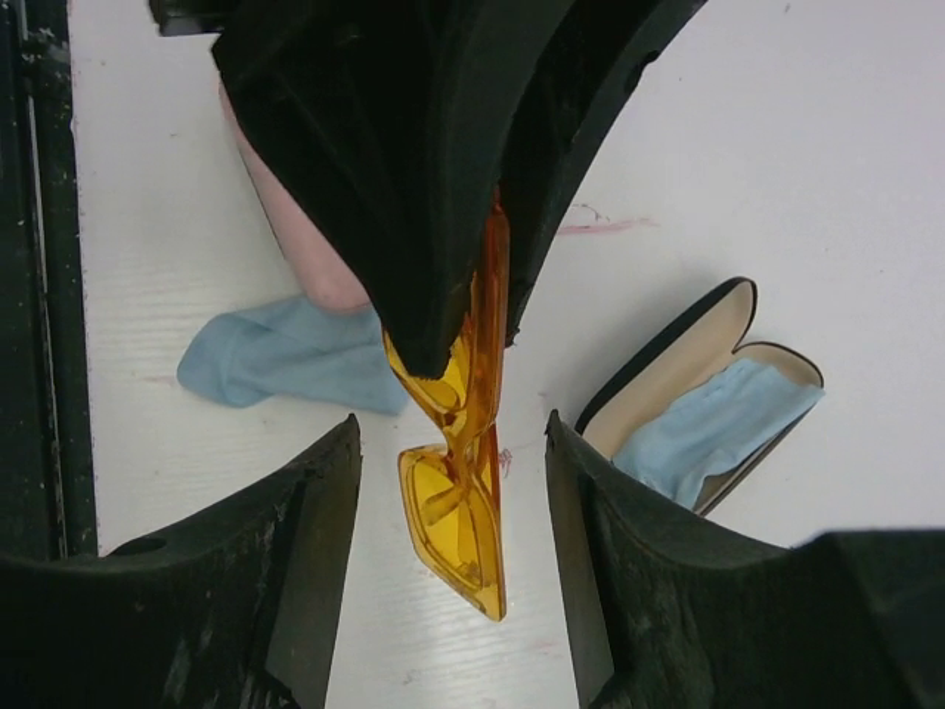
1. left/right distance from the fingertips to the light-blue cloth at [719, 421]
Right by 16.3 cm
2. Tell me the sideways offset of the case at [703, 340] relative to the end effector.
Right by 15.1 cm
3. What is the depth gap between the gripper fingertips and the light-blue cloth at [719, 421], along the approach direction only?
12.5 cm
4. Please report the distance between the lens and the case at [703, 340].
36.5 cm
